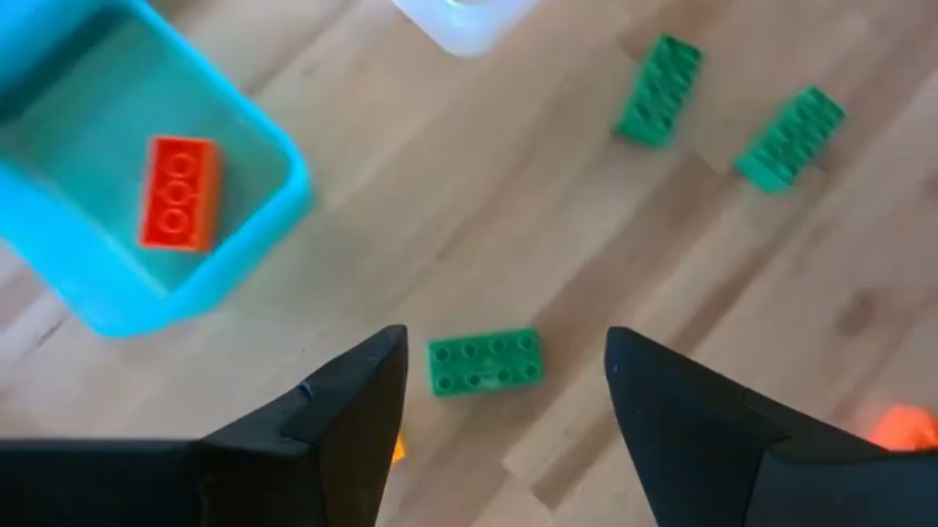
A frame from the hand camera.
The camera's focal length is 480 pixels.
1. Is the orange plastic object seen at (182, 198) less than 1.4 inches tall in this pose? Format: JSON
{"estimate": true}
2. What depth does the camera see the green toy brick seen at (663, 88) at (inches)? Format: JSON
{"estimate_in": 11.4}
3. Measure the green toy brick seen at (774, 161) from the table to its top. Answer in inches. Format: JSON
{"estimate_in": 0.9}
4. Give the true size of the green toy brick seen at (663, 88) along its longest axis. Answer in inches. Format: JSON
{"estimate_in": 2.6}
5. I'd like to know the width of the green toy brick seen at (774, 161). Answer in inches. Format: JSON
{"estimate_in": 1.3}
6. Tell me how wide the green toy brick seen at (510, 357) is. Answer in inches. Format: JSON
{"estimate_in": 1.3}
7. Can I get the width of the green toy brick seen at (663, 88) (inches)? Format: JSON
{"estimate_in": 1.3}
